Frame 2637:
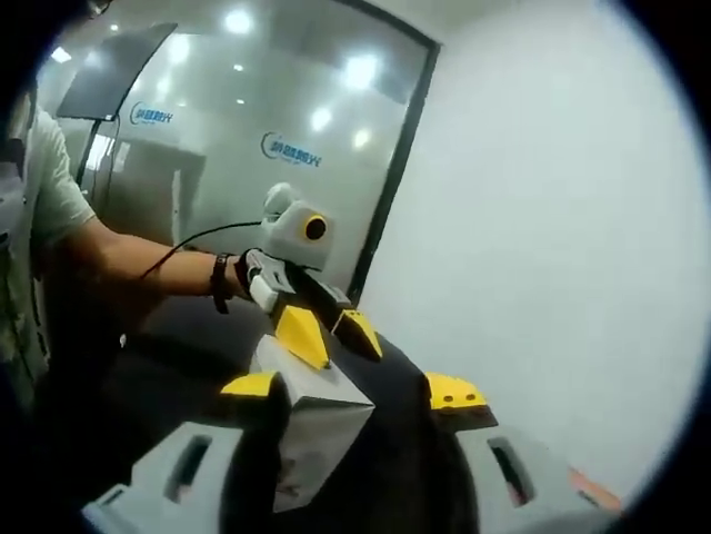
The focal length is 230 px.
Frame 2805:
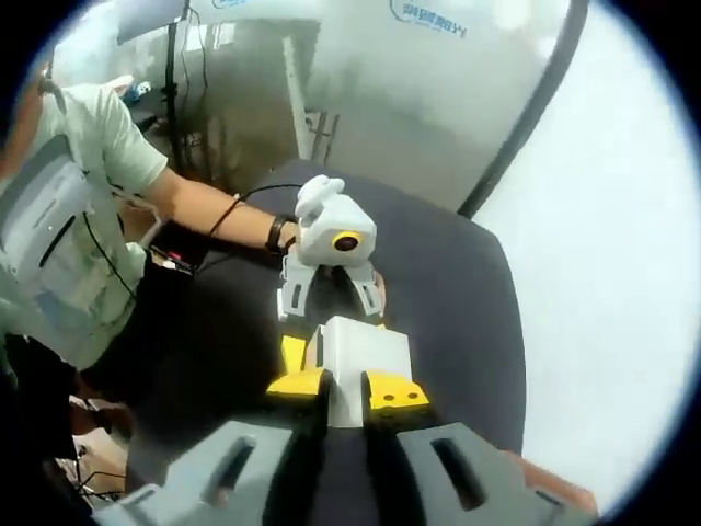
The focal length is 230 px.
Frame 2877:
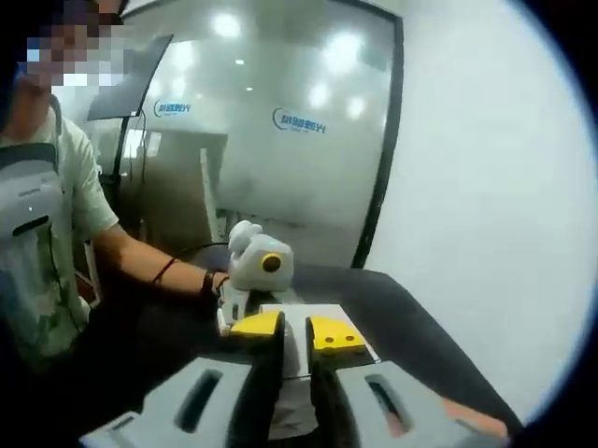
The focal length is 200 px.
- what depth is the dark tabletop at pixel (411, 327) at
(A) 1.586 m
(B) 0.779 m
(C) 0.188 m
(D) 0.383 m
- D
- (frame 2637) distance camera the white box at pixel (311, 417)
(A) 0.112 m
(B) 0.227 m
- A
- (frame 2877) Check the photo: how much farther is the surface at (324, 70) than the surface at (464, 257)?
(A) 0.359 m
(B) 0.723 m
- A
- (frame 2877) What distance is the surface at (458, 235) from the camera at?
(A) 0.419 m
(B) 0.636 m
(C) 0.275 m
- A
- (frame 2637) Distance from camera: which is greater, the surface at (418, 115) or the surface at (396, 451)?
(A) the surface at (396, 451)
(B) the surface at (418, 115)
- B
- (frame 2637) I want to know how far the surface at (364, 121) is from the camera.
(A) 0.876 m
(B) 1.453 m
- A
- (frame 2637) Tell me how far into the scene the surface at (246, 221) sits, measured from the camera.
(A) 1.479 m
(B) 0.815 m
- B
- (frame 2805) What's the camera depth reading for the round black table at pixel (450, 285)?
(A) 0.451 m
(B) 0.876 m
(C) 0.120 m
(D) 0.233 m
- A
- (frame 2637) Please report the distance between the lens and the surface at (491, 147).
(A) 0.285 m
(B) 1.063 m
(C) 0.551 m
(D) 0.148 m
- C
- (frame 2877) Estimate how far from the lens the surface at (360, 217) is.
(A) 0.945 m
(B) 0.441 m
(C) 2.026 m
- A
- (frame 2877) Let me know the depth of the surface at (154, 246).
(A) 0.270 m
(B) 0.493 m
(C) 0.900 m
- C
